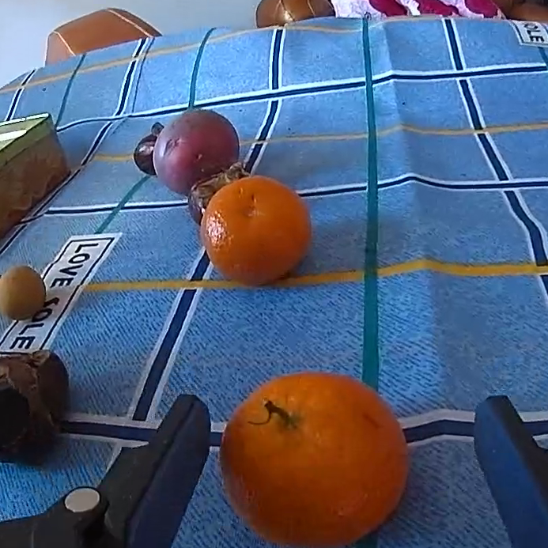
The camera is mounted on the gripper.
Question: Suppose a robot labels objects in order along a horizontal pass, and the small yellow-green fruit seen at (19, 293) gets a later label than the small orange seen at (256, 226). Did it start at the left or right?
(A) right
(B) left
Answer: (A) right

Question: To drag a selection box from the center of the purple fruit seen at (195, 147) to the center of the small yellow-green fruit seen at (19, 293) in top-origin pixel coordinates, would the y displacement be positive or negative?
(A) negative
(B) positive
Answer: (B) positive

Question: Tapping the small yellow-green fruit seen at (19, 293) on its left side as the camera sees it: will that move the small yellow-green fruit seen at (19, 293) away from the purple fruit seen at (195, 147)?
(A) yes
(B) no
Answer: (B) no

